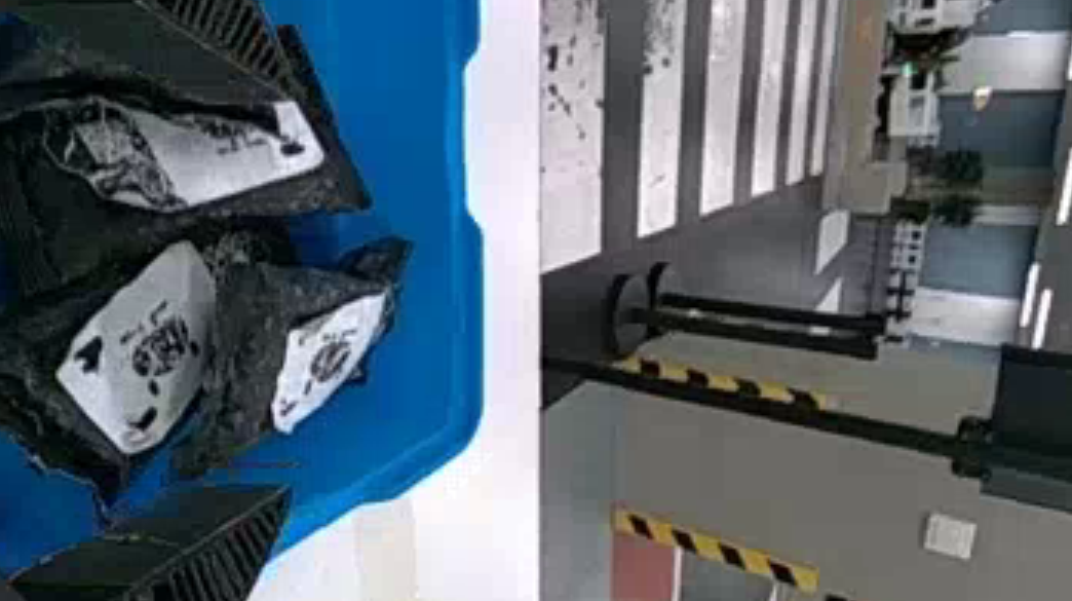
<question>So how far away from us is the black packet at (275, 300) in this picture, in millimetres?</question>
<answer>The depth is 239 mm.</answer>
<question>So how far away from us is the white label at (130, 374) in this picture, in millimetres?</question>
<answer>The depth is 233 mm.</answer>
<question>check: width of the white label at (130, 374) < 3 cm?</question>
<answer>No</answer>
